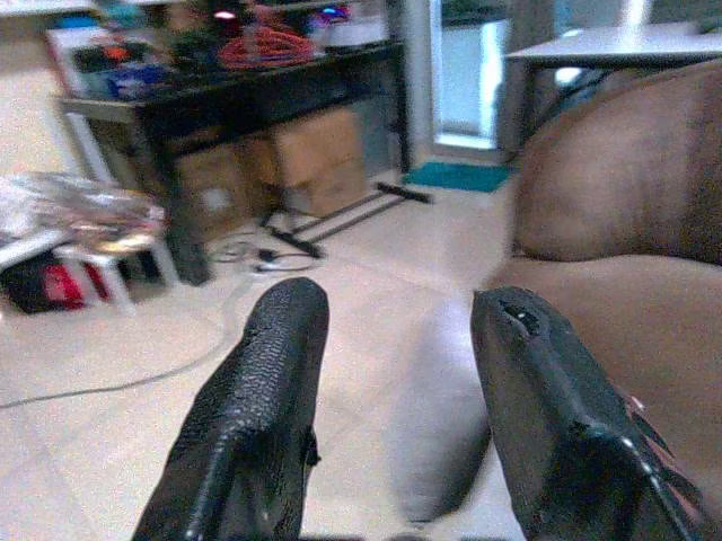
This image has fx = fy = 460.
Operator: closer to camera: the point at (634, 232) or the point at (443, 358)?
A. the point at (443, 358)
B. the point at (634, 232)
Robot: A. the point at (443, 358)
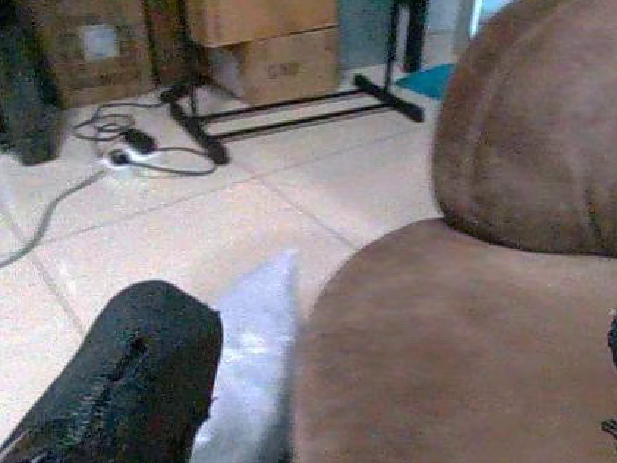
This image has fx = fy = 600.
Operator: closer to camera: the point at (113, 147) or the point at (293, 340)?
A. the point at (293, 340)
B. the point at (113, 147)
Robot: A. the point at (293, 340)
